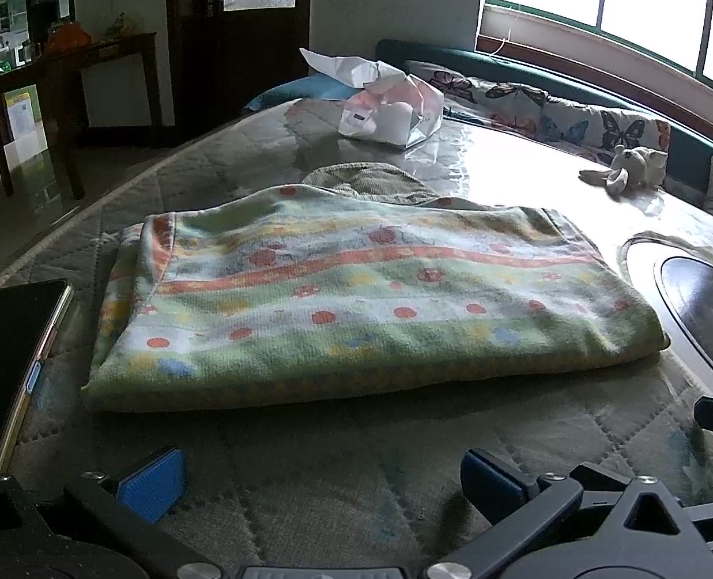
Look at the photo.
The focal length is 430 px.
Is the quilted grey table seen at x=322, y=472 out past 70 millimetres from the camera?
yes
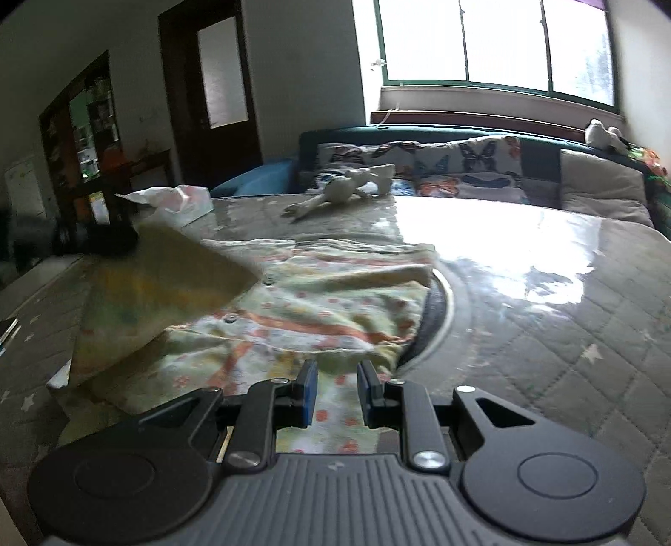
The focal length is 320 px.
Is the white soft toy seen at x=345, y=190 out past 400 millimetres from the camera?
yes
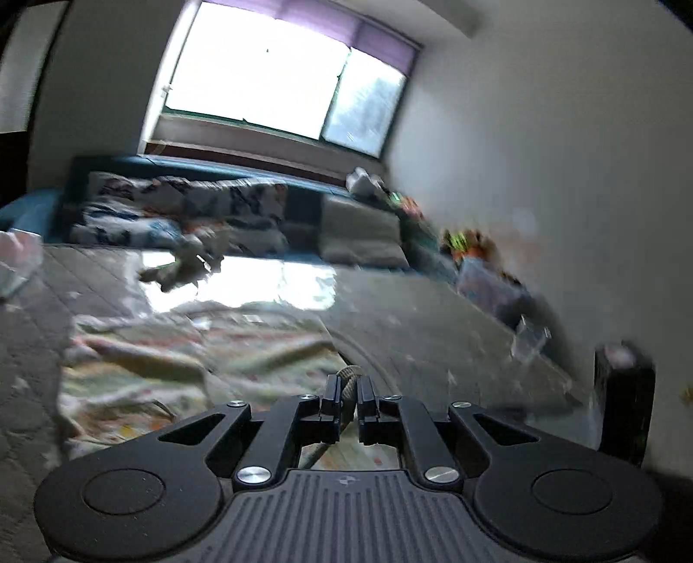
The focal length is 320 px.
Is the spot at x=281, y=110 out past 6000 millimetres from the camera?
no
